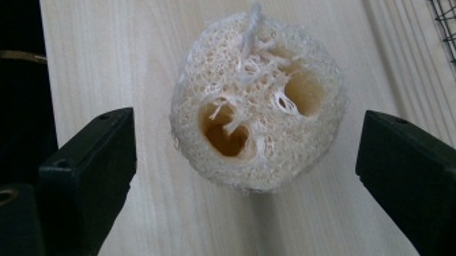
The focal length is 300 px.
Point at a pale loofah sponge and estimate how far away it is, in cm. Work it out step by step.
Location: (256, 102)
Edge pixels: (221, 182), (292, 26)
Apparent size = sqrt((292 - 221)^2 + (182 - 26)^2) = 171 px
True size: about 5.8 cm
Distance from the camera = focal length * true size / apparent size = 300 * 5.8 / 171 = 10.2 cm
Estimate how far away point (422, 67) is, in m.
0.17
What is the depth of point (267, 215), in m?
0.17
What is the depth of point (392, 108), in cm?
17.3
